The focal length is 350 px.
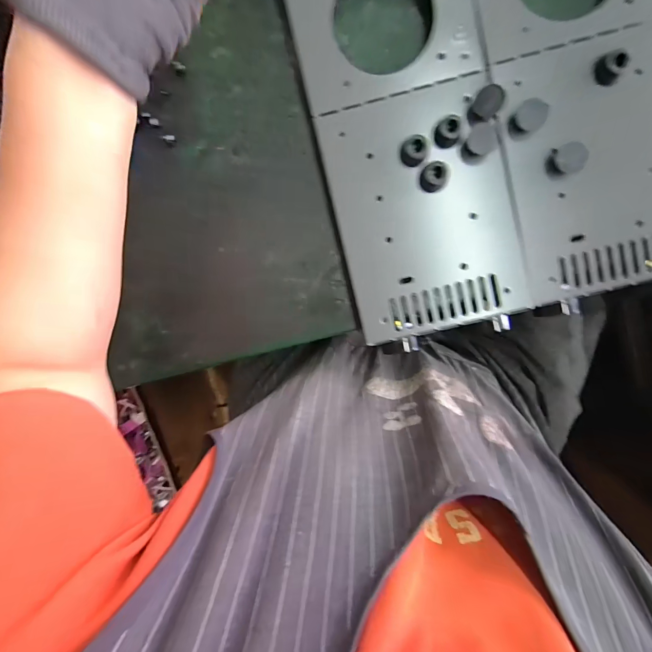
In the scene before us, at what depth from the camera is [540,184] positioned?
295mm

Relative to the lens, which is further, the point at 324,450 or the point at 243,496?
the point at 324,450

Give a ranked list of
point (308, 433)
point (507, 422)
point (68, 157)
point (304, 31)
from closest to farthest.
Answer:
point (68, 157) < point (308, 433) < point (304, 31) < point (507, 422)

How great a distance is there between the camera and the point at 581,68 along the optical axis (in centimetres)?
28.2

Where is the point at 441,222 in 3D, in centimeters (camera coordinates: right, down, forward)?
(10.1, -9.1, 30.5)

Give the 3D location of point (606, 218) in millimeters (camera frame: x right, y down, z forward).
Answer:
(237, -91, 295)

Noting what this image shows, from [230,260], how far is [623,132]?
1.161 feet

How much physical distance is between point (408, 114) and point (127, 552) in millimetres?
352

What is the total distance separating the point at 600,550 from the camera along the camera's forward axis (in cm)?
21.7

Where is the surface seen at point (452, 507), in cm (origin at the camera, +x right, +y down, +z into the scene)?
(8.1, 11.5, 22.2)

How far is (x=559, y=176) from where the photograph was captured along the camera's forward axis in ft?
0.960

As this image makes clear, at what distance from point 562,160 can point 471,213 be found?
80mm

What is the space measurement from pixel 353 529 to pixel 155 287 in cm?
26.9

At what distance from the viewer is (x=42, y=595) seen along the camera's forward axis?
0.421 ft

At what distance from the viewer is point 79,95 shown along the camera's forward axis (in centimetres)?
18.2

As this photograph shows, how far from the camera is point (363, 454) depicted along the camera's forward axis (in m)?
0.245

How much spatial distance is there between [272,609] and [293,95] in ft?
1.212

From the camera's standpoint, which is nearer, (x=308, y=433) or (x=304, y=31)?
(x=308, y=433)

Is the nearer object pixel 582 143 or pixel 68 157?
pixel 68 157

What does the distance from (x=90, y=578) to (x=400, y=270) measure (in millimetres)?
278

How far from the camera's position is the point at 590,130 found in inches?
11.33

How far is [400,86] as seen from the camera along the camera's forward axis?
11.59 inches

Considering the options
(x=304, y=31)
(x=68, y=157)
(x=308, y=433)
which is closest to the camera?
(x=68, y=157)
